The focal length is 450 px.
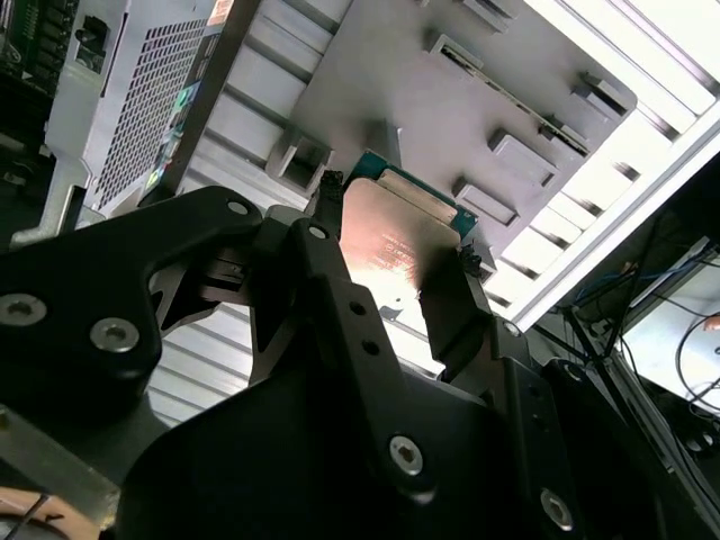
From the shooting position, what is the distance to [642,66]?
326mm

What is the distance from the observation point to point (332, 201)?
0.13 metres

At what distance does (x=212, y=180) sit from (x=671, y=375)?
1642 millimetres

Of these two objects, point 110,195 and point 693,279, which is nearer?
point 110,195

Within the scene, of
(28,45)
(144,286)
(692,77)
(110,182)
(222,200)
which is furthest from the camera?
(692,77)

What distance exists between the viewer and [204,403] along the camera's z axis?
21.22 inches

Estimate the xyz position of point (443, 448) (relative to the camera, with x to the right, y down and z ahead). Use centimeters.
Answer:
(1.4, 3.0, 7.4)

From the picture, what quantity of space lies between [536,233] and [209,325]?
1.111 ft

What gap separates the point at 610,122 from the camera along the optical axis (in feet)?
1.11

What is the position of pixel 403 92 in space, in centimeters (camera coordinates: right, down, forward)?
(3.4, -13.2, 33.5)

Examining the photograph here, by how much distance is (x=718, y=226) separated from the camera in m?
1.03

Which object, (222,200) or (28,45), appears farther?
(28,45)

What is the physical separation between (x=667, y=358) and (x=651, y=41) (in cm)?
142.3

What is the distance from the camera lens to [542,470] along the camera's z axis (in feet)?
0.24

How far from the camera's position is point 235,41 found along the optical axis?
1.013ft

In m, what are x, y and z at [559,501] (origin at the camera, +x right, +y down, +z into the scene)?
(0.031, 0.036, 0.068)

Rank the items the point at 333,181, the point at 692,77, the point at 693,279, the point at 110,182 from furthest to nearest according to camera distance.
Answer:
1. the point at 693,279
2. the point at 692,77
3. the point at 110,182
4. the point at 333,181

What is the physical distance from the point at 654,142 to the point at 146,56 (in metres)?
0.37

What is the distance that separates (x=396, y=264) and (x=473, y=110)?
0.23m

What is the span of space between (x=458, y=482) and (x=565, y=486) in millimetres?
18

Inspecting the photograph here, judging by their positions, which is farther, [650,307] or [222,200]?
[650,307]

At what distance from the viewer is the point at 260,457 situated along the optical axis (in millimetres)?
61

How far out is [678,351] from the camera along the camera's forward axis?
1397mm
